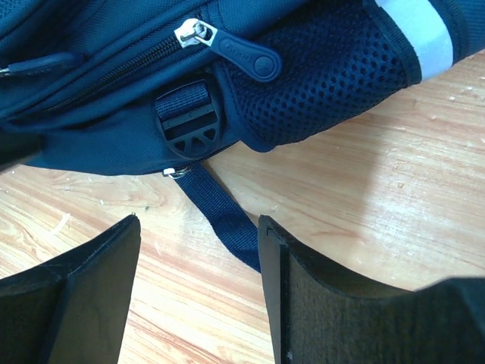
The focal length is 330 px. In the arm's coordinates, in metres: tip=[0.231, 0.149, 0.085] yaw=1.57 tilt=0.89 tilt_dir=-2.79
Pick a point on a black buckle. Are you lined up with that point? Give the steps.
Black buckle: pixel (189, 117)
Going straight down, the gripper lands at: (246, 204)
Offset right in the picture ~ -0.005 m
Offset up in the picture ~ 0.048 m
Picture right, in the arm's axes = (cos(yaw), sin(yaw)) = (cos(1.57), sin(1.57)) = (0.001, 1.000)
Picture up, in the arm's axes = (-sin(yaw), cos(yaw)) = (-1.000, 0.001)
Move = offset right * picture right + offset up * picture up = -0.005 * (0.001, 1.000) + 0.048 * (-1.000, 0.001) = (-0.048, -0.005) m
Goal = tip + move = (0.231, 0.149) + (-0.048, -0.005) = (0.183, 0.144) m
Length of the move = sqrt((-0.048)**2 + (-0.005)**2) = 0.048 m
Lined up (within 0.02 m)? 0.048 >= 0.02, so no
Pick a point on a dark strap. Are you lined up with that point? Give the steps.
Dark strap: pixel (219, 208)
Going straight down, the gripper lands at: (246, 204)
Offset right in the picture ~ -0.018 m
Offset up in the picture ~ -0.003 m
Picture right, in the arm's axes = (cos(yaw), sin(yaw)) = (cos(1.57), sin(1.57)) = (0.001, 1.000)
Picture up, in the arm's axes = (-sin(yaw), cos(yaw)) = (-1.000, 0.001)
Move = offset right * picture right + offset up * picture up = -0.018 * (0.001, 1.000) + (-0.003) * (-1.000, 0.001) = (0.003, -0.018) m
Goal = tip + move = (0.231, 0.149) + (0.003, -0.018) = (0.234, 0.131) m
Length of the move = sqrt(0.003**2 + (-0.018)**2) = 0.018 m
Lined up (within 0.02 m)? 0.018 < 0.02, so yes
